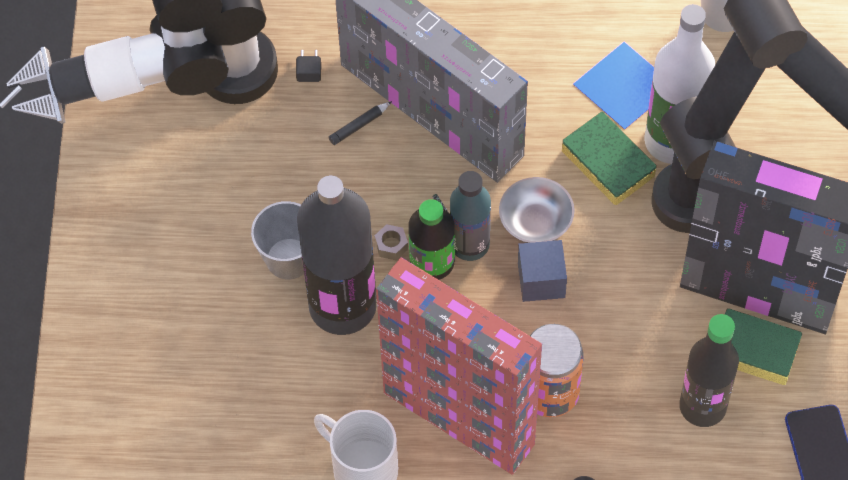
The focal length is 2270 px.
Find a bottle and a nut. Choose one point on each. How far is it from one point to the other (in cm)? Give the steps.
Bottle: pixel (432, 239), depth ≈ 284.8 cm
Nut: pixel (387, 234), depth ≈ 295.9 cm
Offset across the image ≈ 5.9 cm
Depth offset = 295.9 − 284.8 = 11.1 cm
Distance = √(offset across the image² + depth offset²) = √(5.9² + 11.1²) = 12.6 cm
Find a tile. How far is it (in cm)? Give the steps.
Pixel: (619, 85)
Edge pixels: (599, 63), (648, 106)
Size in the image = √((648 − 599)² + (106 − 63)²) = 65 px
Real size ≈ 9.3 cm
Depth = focal length × real size ÷ size in the image = 2270 × 9.3 ÷ 65 = 324.8 cm
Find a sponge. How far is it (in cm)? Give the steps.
Pixel: (764, 346)
Edge pixels: (747, 372), (765, 320)
Size in the image = √((765 − 747)² + (372 − 320)²) = 55 px
Real size ≈ 7.1 cm
Depth = focal length × real size ÷ size in the image = 2270 × 7.1 ÷ 55 = 293.0 cm
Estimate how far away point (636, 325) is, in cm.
290.5
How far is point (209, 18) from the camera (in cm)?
288.1
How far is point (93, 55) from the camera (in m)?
2.939
